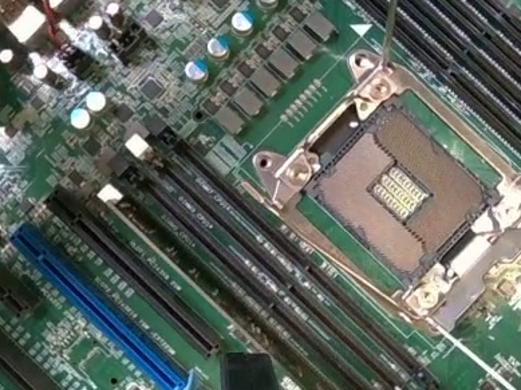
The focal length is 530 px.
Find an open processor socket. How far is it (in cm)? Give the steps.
Pixel: (403, 188)
Edge pixels: (322, 123), (485, 273)
Span in the image = √((485 - 322)² + (273 - 123)²) = 222 px
Real span ≈ 8.5 cm
Depth = focal length · real span / span in the image = 530 · 8.5 / 222 = 20.3 cm
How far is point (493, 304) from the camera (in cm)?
21.1
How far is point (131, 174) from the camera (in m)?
0.202
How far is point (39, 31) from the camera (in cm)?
20.5
